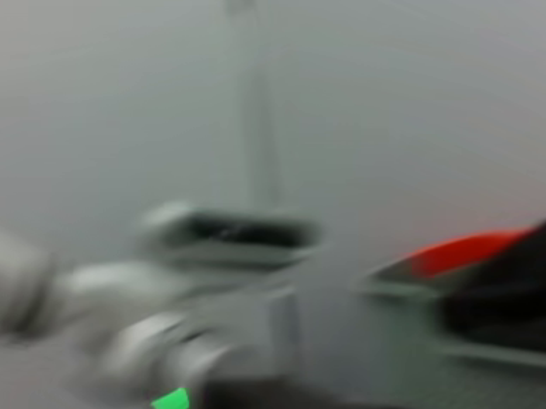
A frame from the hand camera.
Along the camera's viewing axis, the point at 304,48 is 76.8 cm out.
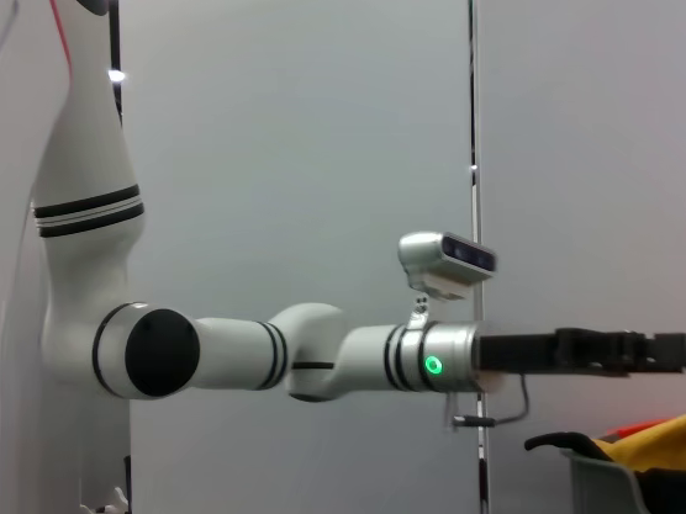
Along the camera's viewing axis, the point at 668,184 is 75.7 cm out.
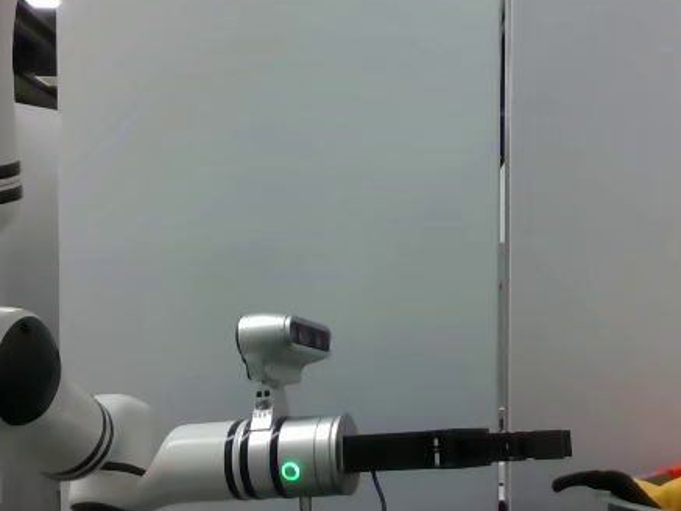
Along the camera's viewing axis, the point at 257,67 is 81.7 cm out.
